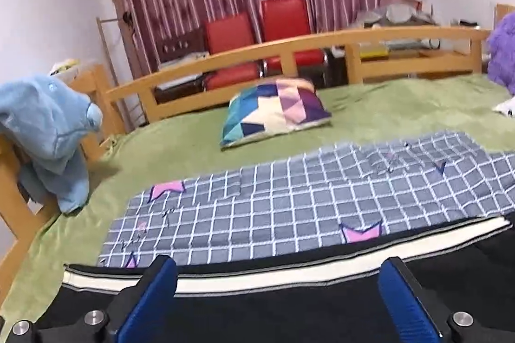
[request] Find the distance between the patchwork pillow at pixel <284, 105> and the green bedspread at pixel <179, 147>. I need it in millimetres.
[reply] roughly 405 mm
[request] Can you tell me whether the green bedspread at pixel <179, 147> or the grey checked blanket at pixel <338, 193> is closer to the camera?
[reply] the grey checked blanket
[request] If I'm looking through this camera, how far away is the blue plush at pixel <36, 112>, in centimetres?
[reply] roughly 58.5 cm
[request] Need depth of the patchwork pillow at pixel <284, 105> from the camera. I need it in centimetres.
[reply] roughly 90.1 cm
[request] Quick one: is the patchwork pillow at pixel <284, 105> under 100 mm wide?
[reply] no
